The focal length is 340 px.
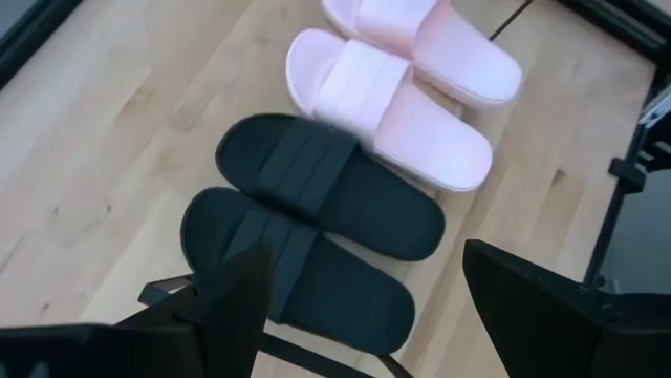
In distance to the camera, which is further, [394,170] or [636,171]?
[636,171]

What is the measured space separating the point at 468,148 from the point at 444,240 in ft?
0.40

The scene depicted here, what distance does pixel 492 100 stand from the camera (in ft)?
1.27

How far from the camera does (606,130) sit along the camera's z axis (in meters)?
0.50

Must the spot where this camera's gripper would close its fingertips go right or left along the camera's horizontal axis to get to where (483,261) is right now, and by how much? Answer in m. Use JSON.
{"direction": "right", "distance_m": 0.030}

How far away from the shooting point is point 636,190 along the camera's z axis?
19.66 inches

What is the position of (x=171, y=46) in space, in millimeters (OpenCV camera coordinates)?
(-201, -175, 406)

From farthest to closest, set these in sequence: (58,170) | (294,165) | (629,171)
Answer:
(629,171) > (58,170) > (294,165)

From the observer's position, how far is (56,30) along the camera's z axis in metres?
0.39

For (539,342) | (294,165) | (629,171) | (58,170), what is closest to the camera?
(539,342)

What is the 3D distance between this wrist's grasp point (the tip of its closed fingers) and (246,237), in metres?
0.23

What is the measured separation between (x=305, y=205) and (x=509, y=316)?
24.1 centimetres

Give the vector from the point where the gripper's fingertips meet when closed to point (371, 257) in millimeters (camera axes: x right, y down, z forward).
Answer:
(28, 56, 281)

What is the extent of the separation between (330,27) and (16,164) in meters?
0.39

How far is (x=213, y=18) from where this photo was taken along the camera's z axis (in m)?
0.42

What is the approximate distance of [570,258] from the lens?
1.474 ft

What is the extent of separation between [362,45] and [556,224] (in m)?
0.35

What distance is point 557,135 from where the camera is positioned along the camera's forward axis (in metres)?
0.48

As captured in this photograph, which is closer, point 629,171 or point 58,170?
point 58,170

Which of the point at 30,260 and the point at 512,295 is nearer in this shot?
the point at 512,295

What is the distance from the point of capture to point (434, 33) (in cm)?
38.1

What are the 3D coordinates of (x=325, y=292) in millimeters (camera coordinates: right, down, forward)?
(-12, 98, 332)

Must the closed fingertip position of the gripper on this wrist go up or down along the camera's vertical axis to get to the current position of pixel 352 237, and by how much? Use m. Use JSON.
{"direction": "down", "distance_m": 0.027}

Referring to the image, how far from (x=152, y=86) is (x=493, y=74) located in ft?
1.31

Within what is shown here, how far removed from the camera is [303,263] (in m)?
0.30

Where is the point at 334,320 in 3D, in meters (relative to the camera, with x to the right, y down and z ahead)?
(-0.003, 0.124, 0.327)

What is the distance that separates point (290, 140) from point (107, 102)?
0.23 m
